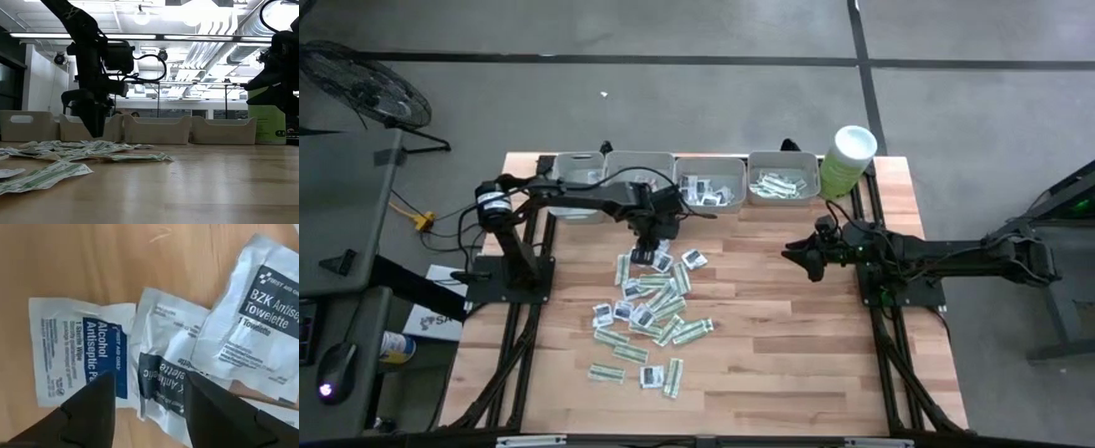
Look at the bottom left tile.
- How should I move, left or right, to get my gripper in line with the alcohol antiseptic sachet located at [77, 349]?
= left
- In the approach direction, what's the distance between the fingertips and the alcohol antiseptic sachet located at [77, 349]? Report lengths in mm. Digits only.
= 19
